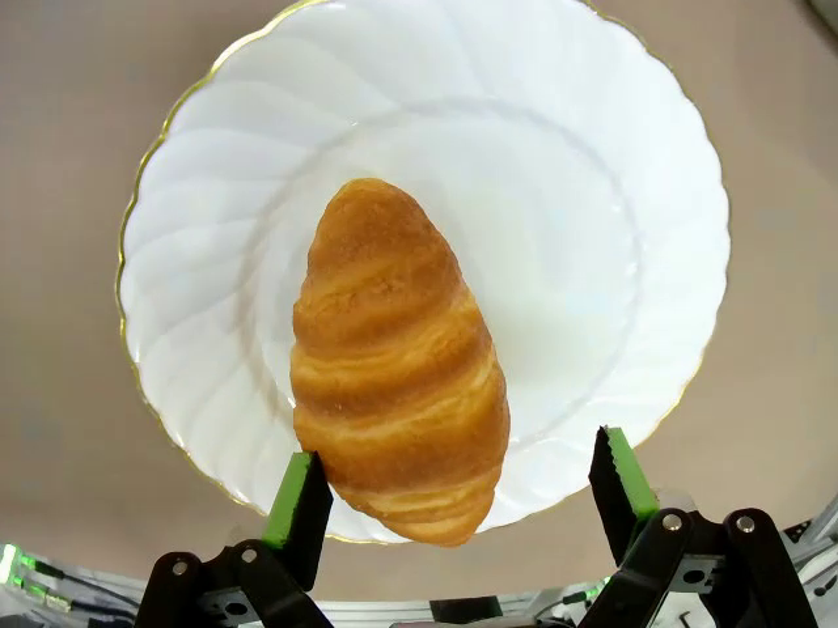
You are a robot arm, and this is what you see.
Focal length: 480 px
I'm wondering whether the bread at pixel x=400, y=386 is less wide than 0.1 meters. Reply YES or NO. YES
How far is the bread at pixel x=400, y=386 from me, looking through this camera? From the lens, the bread at pixel x=400, y=386 is about 12.5 centimeters away.
